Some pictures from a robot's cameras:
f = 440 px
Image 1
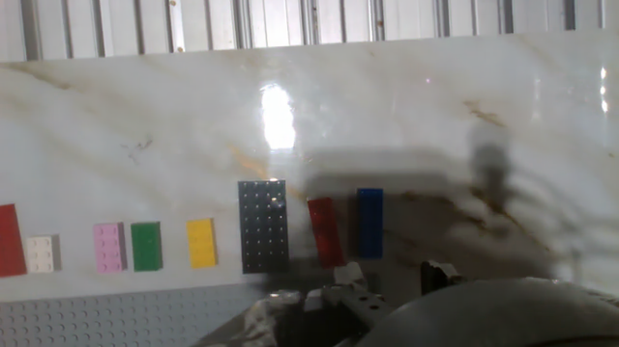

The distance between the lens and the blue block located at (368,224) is 29.8 centimeters.
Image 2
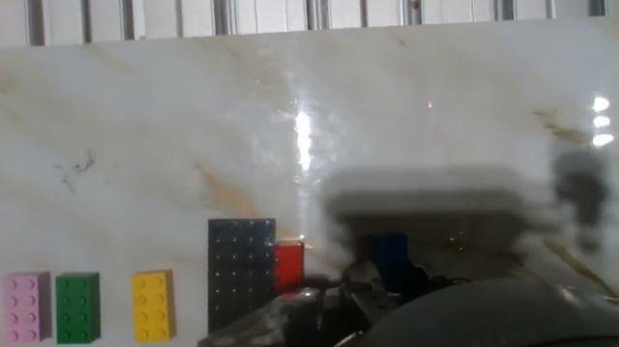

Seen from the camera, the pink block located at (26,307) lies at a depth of 20.4 centimeters.
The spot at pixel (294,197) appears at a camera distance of 21.3 centimeters.
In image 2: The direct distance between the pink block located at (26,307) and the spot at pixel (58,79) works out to 10.9 centimeters.
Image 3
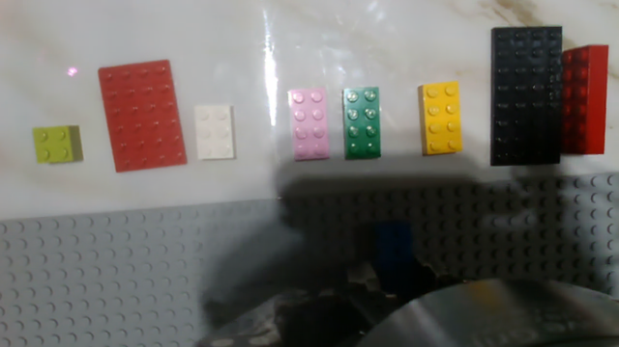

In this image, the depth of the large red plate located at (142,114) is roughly 19.7 centimeters.
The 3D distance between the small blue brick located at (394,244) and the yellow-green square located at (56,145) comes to 15.7 centimeters.
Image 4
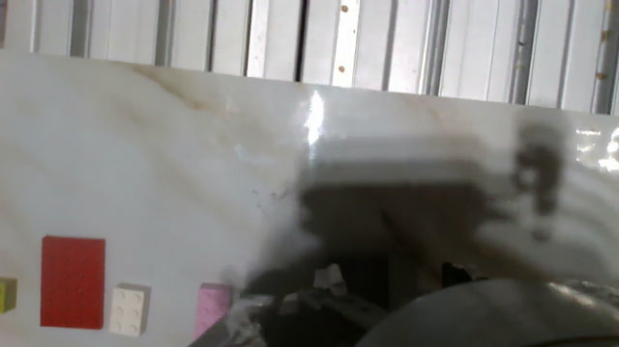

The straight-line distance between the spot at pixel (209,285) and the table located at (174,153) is 6.8 centimeters.
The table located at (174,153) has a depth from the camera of 22.0 centimeters.
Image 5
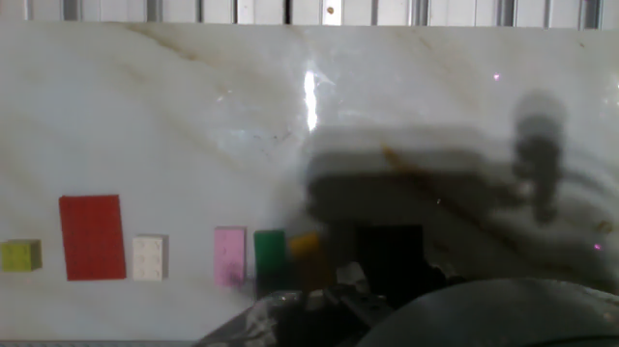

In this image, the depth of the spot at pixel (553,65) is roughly 23.3 centimeters.
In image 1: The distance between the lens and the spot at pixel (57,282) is 29.6 centimeters.
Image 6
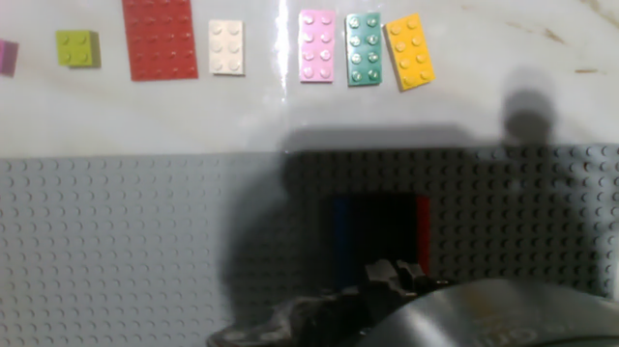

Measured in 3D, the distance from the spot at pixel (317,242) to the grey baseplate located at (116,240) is 10.5 centimeters.
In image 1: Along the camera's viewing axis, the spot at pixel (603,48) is 30.6 centimeters out.
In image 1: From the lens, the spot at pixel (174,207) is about 29.7 centimeters away.
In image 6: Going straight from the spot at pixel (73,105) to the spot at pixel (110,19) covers 4.6 centimeters.
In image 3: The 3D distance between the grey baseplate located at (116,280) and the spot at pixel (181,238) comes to 3.7 centimeters.
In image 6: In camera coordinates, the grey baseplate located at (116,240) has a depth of 22.9 centimeters.
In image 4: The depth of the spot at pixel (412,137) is 22.3 centimeters.
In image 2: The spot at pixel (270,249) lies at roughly 21.1 centimeters from the camera.
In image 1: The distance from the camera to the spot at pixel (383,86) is 30.0 centimeters.
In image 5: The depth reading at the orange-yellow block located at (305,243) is 24.1 centimeters.
